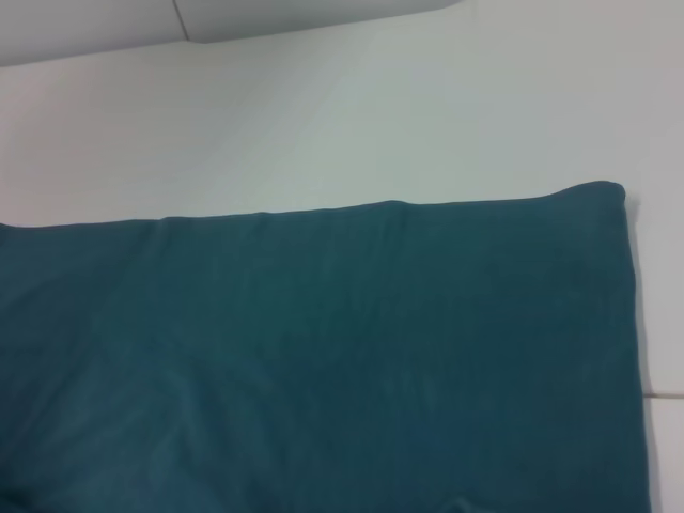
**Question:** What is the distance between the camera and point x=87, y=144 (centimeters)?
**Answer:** It's roughly 69 cm from the lens.

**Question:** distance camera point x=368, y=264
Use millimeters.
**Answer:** Roughly 433 mm from the viewpoint.

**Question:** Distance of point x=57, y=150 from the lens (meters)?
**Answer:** That's 0.70 m.

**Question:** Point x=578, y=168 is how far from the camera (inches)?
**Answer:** The camera is 18 in from point x=578, y=168.

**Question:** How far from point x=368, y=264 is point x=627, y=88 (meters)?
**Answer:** Close to 0.28 m.

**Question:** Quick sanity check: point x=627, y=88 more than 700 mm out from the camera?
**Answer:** No.

